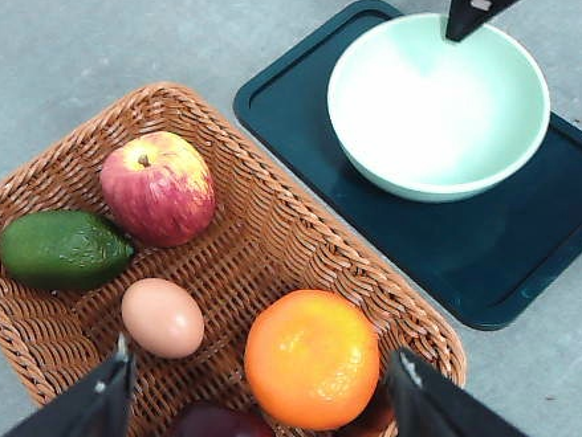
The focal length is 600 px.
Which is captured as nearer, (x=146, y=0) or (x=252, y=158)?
(x=252, y=158)

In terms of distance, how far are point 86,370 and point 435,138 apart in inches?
11.46

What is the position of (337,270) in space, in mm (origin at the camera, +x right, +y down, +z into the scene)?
(28, 32, 368)

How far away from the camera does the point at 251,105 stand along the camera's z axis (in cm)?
49.0

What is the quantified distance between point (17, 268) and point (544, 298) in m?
0.337

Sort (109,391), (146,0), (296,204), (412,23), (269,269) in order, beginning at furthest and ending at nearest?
(146,0), (412,23), (269,269), (296,204), (109,391)

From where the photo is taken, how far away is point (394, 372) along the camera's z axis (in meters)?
0.121

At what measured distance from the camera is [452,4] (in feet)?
1.344

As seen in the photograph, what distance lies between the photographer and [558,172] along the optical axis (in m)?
0.431

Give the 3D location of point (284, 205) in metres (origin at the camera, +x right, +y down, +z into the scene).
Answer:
(-0.004, -0.008, 0.383)

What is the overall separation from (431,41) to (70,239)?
289mm

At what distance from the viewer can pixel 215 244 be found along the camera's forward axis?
42.9 cm

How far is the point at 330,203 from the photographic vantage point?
17.46 inches

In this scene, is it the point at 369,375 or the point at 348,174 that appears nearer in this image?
the point at 369,375

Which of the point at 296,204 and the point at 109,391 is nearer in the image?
the point at 109,391

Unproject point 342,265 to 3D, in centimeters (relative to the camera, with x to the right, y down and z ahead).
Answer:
(3.1, 2.8, 36.3)

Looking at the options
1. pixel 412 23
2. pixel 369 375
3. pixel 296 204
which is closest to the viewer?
pixel 369 375

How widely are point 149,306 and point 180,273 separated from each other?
59 mm

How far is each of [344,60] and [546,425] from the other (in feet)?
0.881

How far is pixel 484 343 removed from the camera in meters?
0.385

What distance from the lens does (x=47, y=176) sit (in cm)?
41.5

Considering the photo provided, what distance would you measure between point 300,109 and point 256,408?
0.236m

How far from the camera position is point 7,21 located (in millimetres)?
576
